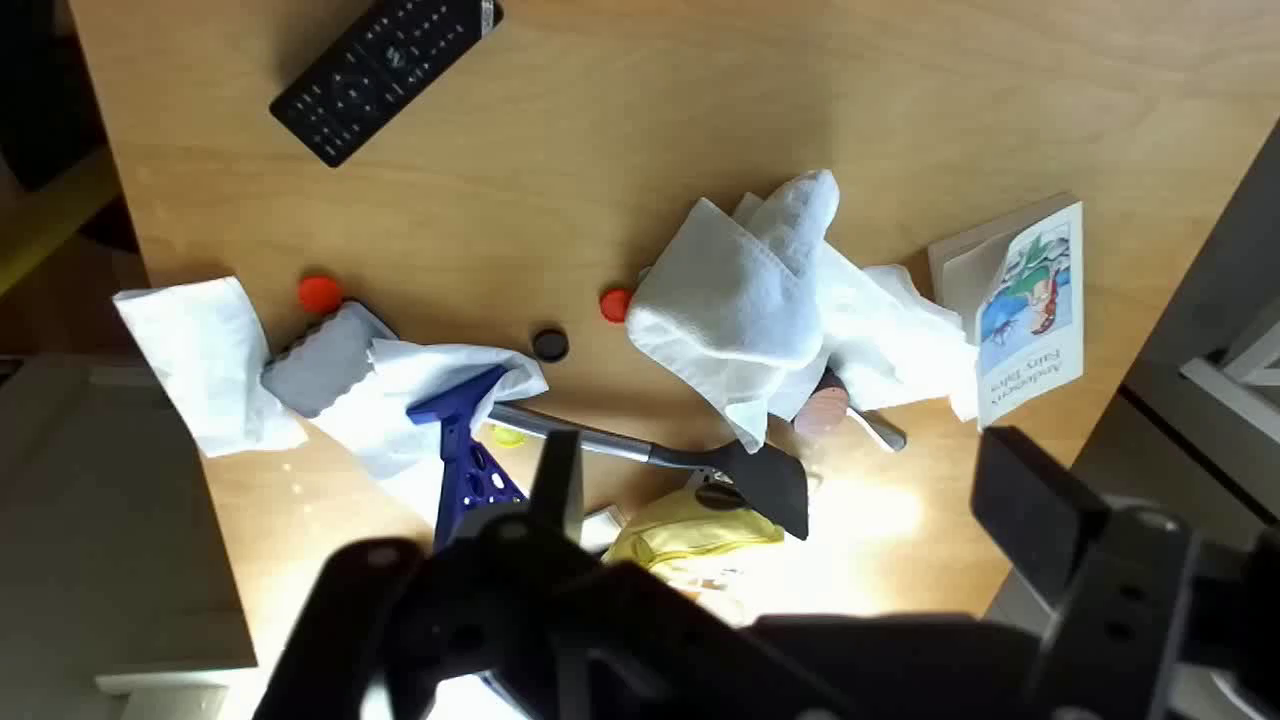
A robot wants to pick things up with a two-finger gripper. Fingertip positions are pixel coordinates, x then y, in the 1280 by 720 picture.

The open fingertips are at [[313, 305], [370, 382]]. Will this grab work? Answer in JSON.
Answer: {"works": true}

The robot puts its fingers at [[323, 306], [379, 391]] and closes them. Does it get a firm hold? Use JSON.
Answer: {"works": true}

